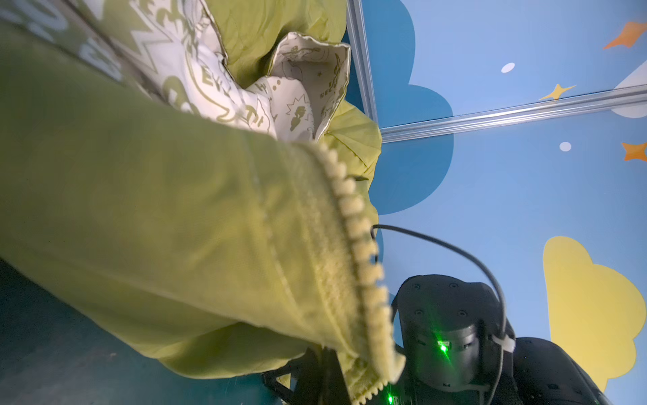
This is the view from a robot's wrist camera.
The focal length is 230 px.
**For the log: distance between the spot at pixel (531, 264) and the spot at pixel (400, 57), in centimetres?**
I'd say 58.3 cm.

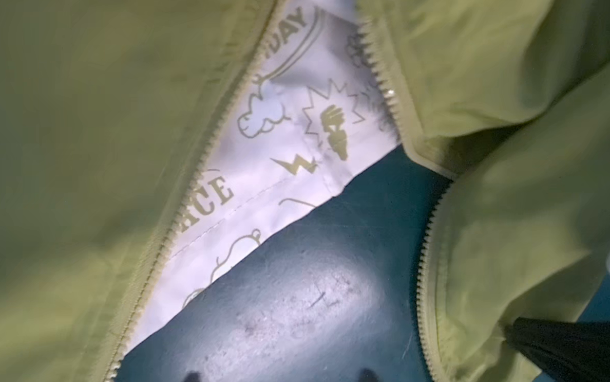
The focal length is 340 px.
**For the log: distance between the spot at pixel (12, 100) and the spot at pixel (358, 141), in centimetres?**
I'd say 14.0 cm.

